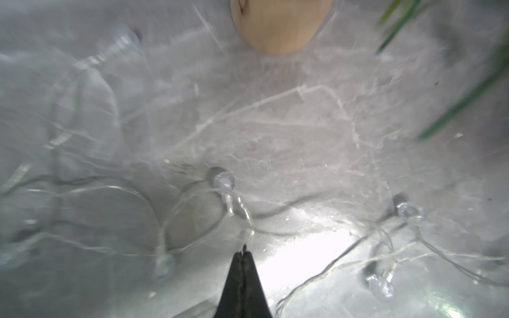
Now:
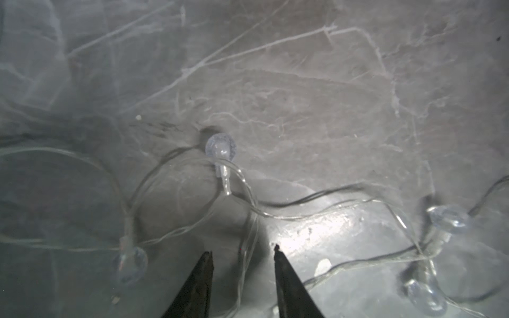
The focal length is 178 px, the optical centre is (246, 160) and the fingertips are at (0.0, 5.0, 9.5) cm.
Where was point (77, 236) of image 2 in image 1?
[126, 246]
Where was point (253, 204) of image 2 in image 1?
[250, 221]
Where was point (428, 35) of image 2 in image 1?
[378, 86]
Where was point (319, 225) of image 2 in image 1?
[301, 235]
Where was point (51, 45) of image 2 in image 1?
[110, 116]
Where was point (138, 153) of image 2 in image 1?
[167, 186]
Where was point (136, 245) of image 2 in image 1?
[166, 253]
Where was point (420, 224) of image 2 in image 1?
[382, 232]
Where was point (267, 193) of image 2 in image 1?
[260, 211]
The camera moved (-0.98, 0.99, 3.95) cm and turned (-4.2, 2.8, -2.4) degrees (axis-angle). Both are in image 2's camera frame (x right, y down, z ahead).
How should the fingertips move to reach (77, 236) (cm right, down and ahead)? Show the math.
Match in image 1: (126, 246)
Lens distortion: small
Corrected for the turn = (126, 246) rotated by (4.2, -2.8, 2.4) degrees = (114, 228)
Shift in x = 114 - 77 = 37 px
Pixels from centre = 114 - 246 = -132 px
Depth = (focal length × move right - pixels from centre × move ahead) / shift = (178 × (-0.98) - (-132) × 3.95) / 37 = (-174.44 - (-521.4)) / 37 = 346.96 / 37 = 9.4 cm
Right of the camera ≈ -8.9 cm
Down from the camera ≈ 3.8 cm
Offset = (right, down, depth) - fingertips = (-8.9, 3.8, 9.4) - (0.0, 5.0, 9.5) = (-8.9, -1.2, -0.1) cm
Between the fingers? no
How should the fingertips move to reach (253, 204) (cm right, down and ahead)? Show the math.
Match in image 1: (250, 221)
Lens distortion: small
Corrected for the turn = (250, 221) rotated by (4.2, -2.8, 2.4) degrees = (239, 207)
Shift in x = 239 - 253 = -14 px
Pixels from centre = 239 - 246 = -7 px
Depth = (focal length × move right - pixels from centre × move ahead) / shift = (178 × (-0.98) - (-7) × 3.95) / (-14) = (-174.44 - (-27.65)) / (-14) = -146.79 / (-14) = 10.5 cm
Right of the camera = (x - centre x) × depth / focal length = (253 - 246) × 10.5 / 178 = 0.4 cm
Down from the camera = (y - centre y) × depth / focal length = (204 - 160) × 10.5 / 178 = 2.6 cm
Offset = (right, down, depth) - fingertips = (0.4, 2.6, 10.5) - (0.0, 5.0, 9.5) = (0.4, -2.4, 1.0) cm
Between the fingers? no
